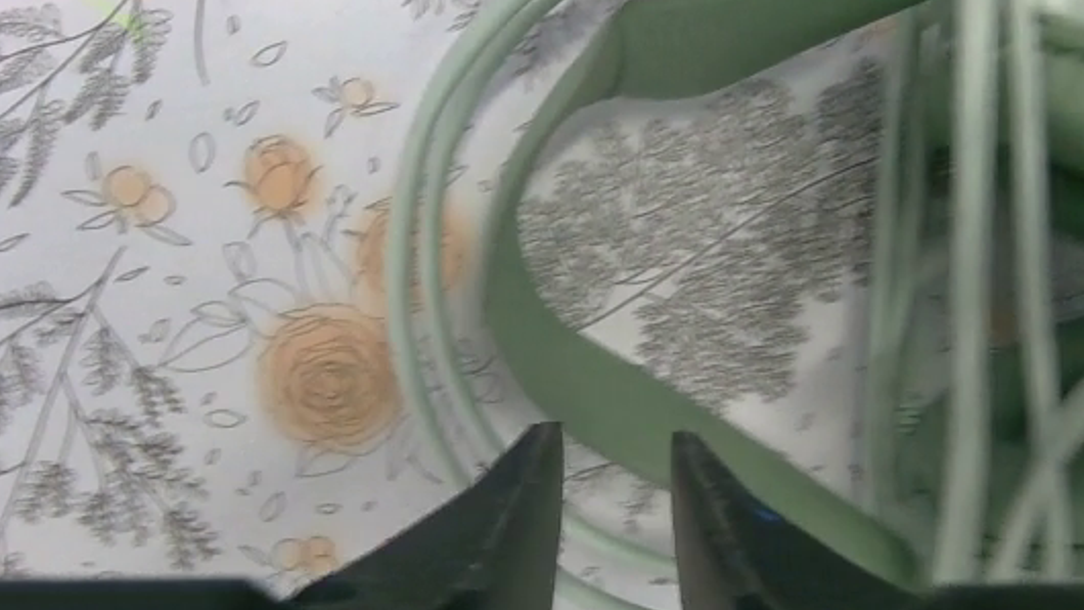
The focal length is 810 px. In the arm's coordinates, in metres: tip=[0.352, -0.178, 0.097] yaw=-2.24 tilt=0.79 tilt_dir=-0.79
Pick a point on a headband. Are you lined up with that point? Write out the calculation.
Headband: pixel (761, 25)
Where the gripper would land, going straight down: (585, 388)
Offset right in the picture ≈ 0.039 m
Offset up in the picture ≈ 0.089 m
Picture right, in the arm's axes = (cos(yaw), sin(yaw)) = (cos(-2.24), sin(-2.24)) = (-0.620, -0.784)
Picture up, in the arm's axes = (-sin(yaw), cos(yaw)) = (0.784, -0.620)
Move = offset right × picture right + offset up × picture up = 0.039 × (-0.620, -0.784) + 0.089 × (0.784, -0.620) = (0.046, -0.086) m
Target = tip + move = (0.352, -0.178) + (0.046, -0.086) = (0.398, -0.264) m
Distance to move = √(0.046² + (-0.086)²) = 0.098 m
Lined up (within 0.02 m)? 0.098 ≥ 0.02, so no
